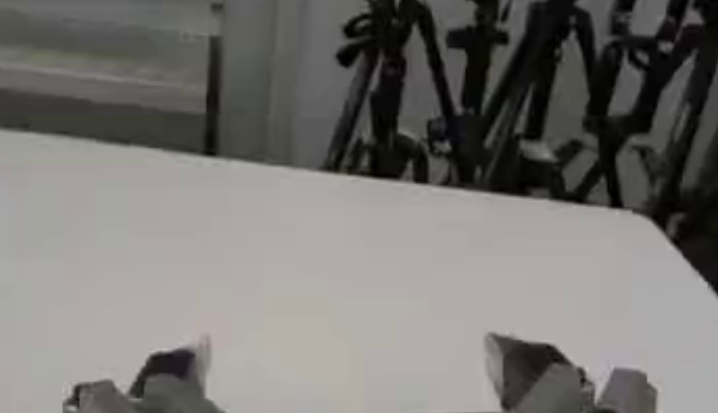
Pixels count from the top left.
Q: Work out which of the point at column 664, row 130 and the point at column 462, row 276 is closer to the camera. Format: JSON
A: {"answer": "point at column 462, row 276"}
Q: Work out which of the point at column 428, row 36 and the point at column 293, row 86 is closer to the camera. Format: JSON
A: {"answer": "point at column 428, row 36"}
Q: Work out which of the point at column 353, row 238 and the point at column 620, row 163 is closer to the camera. Format: JSON
A: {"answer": "point at column 353, row 238"}
Q: Depth reading at the point at column 26, row 240, in m? Format: JSON
A: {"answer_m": 0.443}
